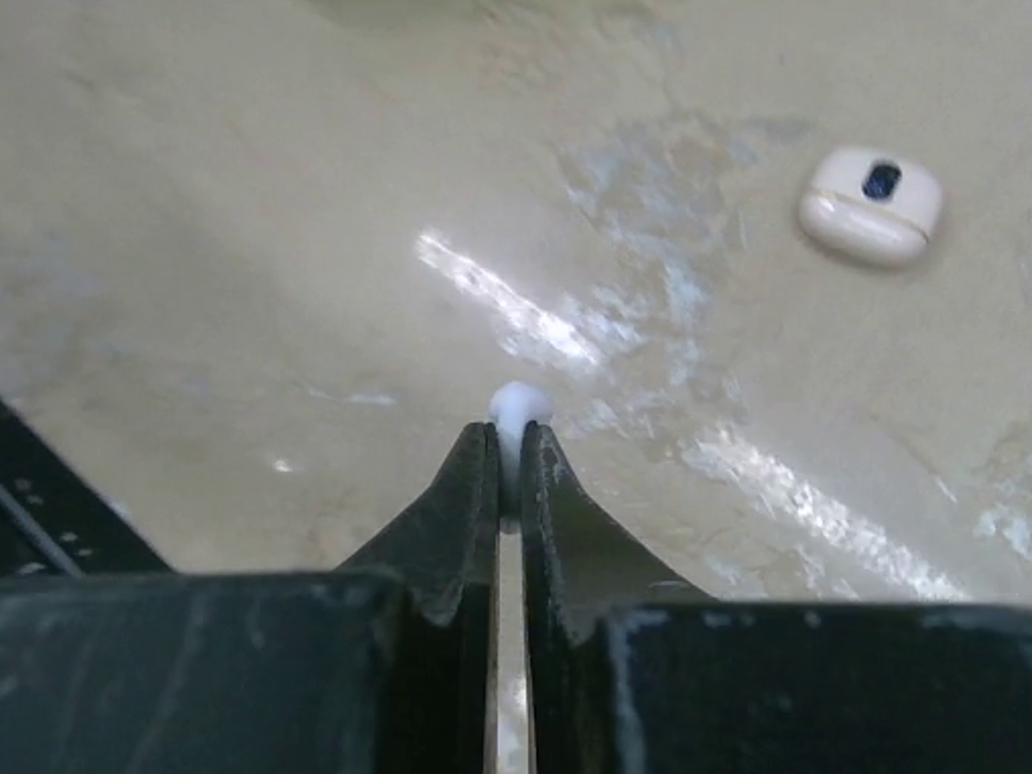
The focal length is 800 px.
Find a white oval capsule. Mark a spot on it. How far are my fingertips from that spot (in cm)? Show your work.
Where the fingertips would meet: pixel (512, 441), depth ~ 14.9 cm
White oval capsule: pixel (872, 202), depth ~ 32.3 cm
Ahead = object depth - fingertip depth = 32.3 - 14.9 = 17.4 cm
Right of the fingertips ~ 14.4 cm
Down from the fingertips ~ -7.6 cm
Distance = sqrt(ahead**2 + right**2 + down**2) = sqrt(17.4**2 + 14.4**2 + (-7.6)**2) = 23.8 cm
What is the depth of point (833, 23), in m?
0.37
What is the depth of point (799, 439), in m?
0.33
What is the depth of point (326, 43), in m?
0.43
